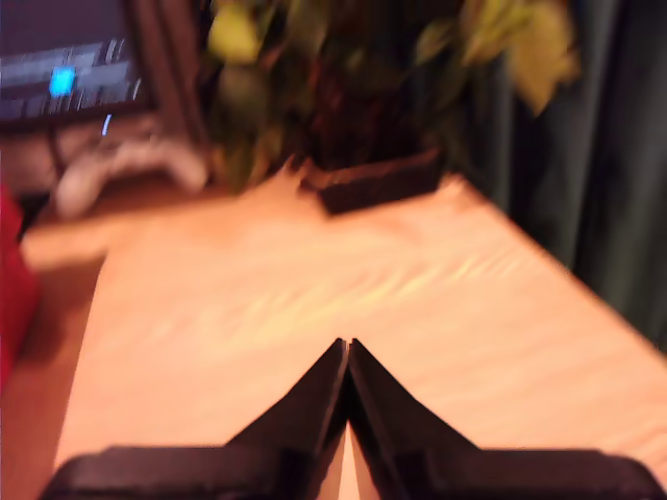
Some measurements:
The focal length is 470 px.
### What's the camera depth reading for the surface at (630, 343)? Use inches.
11.0 inches.

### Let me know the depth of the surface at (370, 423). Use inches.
3.5 inches.

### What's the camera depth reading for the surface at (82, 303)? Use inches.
14.9 inches.

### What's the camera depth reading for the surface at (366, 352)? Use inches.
4.7 inches.

